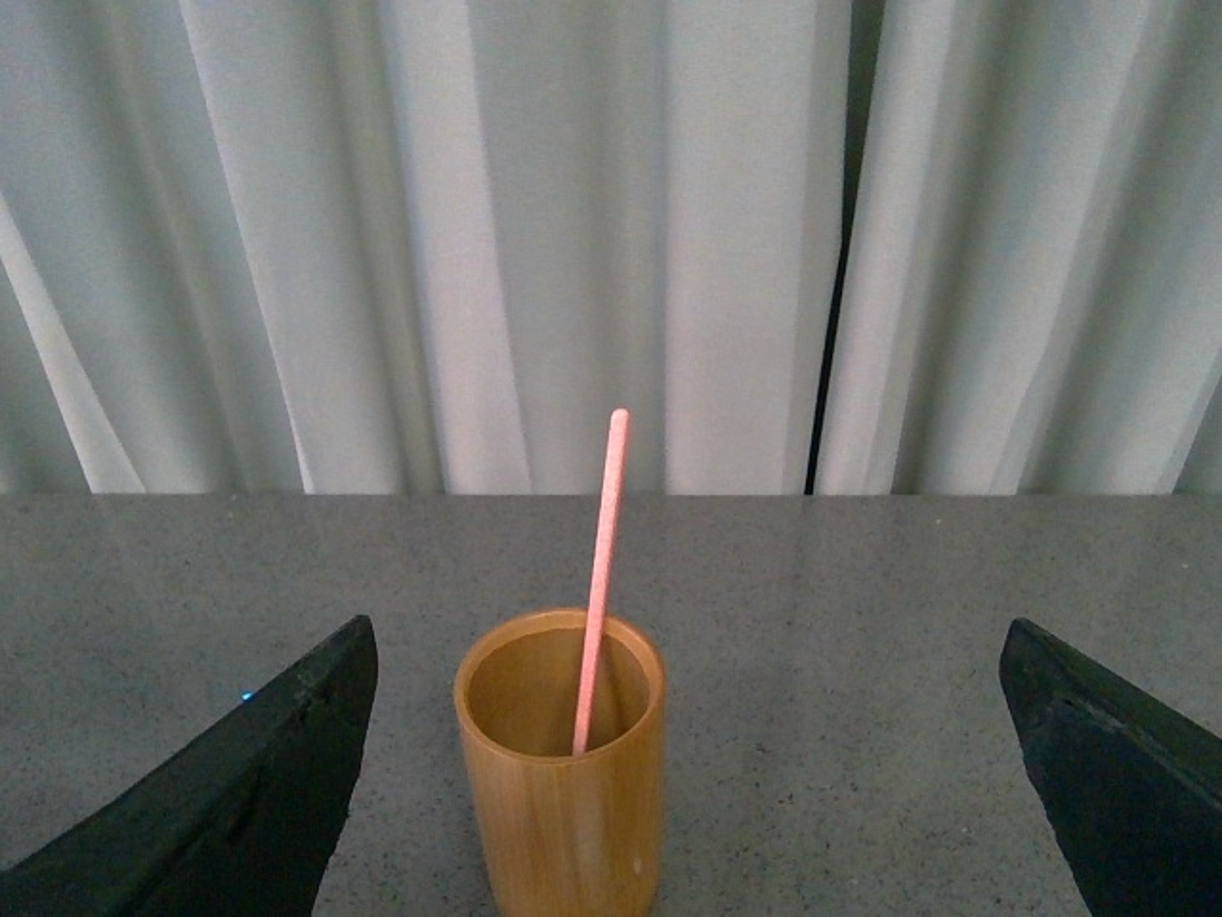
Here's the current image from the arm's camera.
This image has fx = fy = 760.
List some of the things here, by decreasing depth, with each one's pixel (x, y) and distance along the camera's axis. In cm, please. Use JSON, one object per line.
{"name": "pink straw", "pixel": [619, 425], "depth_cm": 29.4}
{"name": "brown cup", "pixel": [564, 833], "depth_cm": 28.2}

